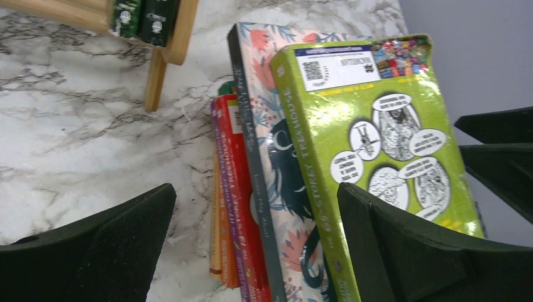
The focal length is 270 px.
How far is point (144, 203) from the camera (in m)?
0.11
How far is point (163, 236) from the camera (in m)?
0.13
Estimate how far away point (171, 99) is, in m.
0.30
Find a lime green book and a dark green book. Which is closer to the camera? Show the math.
Lime green book: at (361, 97), depth ≈ 18.8 cm
Dark green book: at (156, 14), depth ≈ 15.8 cm
Compare the depths: 15.8 < 18.8
Closer to the camera: dark green book
